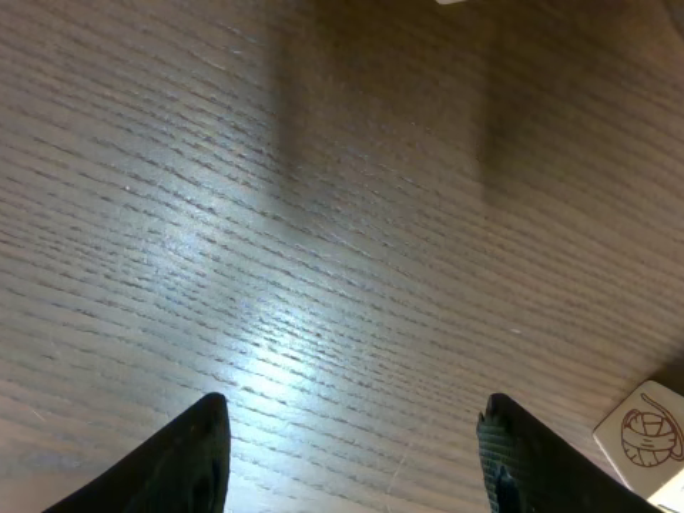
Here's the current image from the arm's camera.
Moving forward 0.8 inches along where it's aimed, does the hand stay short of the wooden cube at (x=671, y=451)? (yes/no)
yes

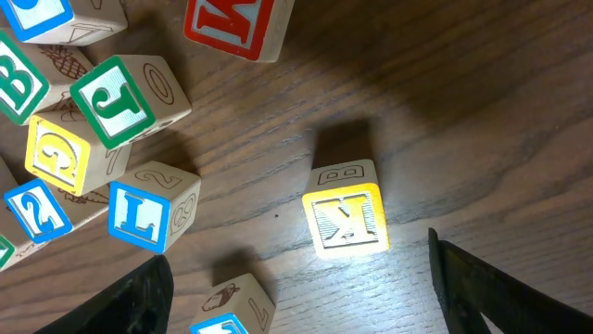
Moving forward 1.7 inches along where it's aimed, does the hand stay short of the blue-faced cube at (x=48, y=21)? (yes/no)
yes

